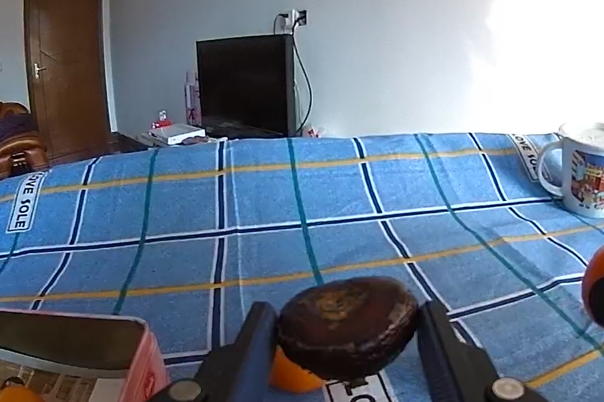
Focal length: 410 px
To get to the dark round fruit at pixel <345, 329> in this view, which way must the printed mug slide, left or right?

left

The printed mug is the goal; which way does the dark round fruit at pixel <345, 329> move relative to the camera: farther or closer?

farther

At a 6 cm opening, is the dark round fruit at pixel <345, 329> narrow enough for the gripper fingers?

yes

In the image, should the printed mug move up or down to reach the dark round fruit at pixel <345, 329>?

down

